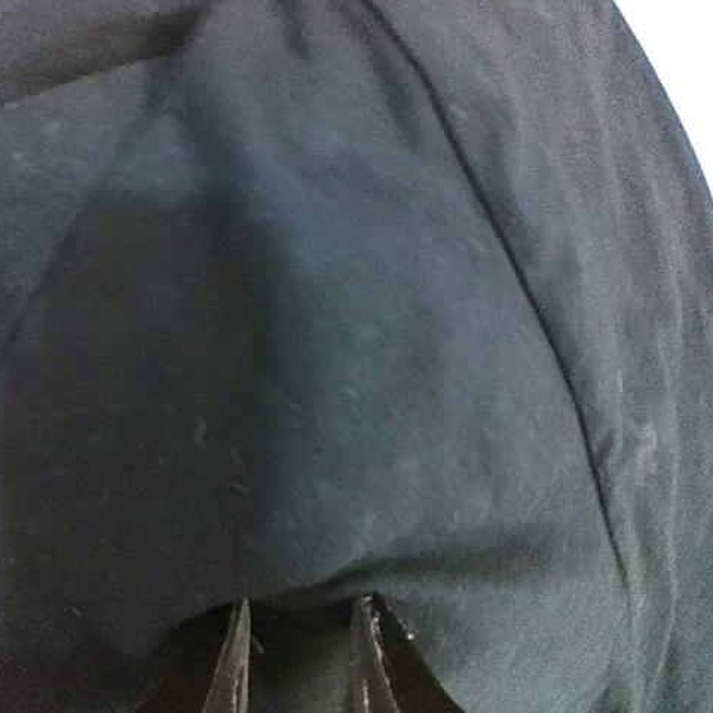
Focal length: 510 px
Prompt: What distance is the black cloth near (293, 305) from the robot's fingertips (cm)?
Response: Looks like 6 centimeters.

